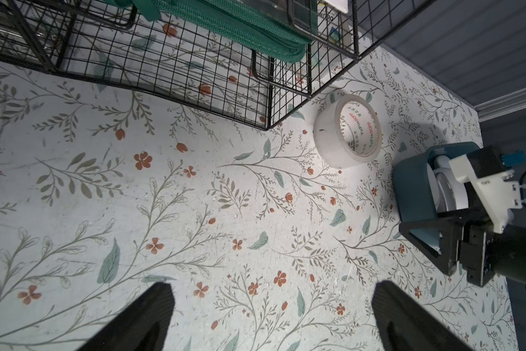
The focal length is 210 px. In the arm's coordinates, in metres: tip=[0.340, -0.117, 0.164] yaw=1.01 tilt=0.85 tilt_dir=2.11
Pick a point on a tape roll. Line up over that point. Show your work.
Tape roll: pixel (354, 117)
Where the gripper would land: (204, 257)
Offset right in the picture ≈ 0.217 m
Offset up in the picture ≈ 0.191 m
Picture right, in the arm's axes = (cos(yaw), sin(yaw)) = (cos(1.01), sin(1.01)) = (0.532, 0.847)
Picture up, in the arm's axes = (-sin(yaw), cos(yaw)) = (-0.847, 0.532)
Move = offset right · picture right + offset up · picture up = 0.217 · (0.532, 0.847) + 0.191 · (-0.847, 0.532) = (-0.046, 0.285) m
Target = tip + move = (0.340, -0.117) + (-0.046, 0.285) = (0.294, 0.168) m
Distance to move = √((-0.046)² + 0.285²) = 0.289 m
Lined up to begin with (within 0.02 m)? 0.289 ≥ 0.02, so no
